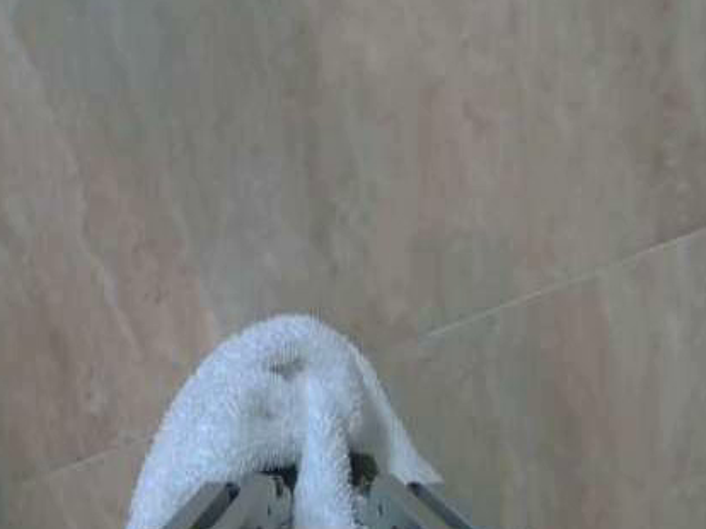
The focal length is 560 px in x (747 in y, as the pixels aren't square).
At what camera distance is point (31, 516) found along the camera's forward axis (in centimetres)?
31.6

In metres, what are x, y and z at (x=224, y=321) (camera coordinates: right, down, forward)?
(-0.071, 0.023, 0.294)

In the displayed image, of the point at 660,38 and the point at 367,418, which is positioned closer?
the point at 367,418

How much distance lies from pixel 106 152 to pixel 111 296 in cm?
5.8

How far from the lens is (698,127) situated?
0.954 ft

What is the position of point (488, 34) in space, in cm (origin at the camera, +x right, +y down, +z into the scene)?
(6.1, -8.0, 26.8)

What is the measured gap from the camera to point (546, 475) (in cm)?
34.1

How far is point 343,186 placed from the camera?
281 mm

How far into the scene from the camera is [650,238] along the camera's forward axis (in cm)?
30.5

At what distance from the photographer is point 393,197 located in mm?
285

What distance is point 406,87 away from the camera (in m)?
0.271

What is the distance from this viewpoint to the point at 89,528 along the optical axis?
0.323 metres

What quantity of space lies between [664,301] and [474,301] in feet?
0.331

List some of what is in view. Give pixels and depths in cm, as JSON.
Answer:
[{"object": "towel", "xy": [282, 401], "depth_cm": 17.2}]

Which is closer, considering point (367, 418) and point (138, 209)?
point (367, 418)

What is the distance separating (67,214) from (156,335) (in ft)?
0.217

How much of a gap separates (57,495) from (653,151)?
1.178 ft

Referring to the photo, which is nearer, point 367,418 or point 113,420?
point 367,418
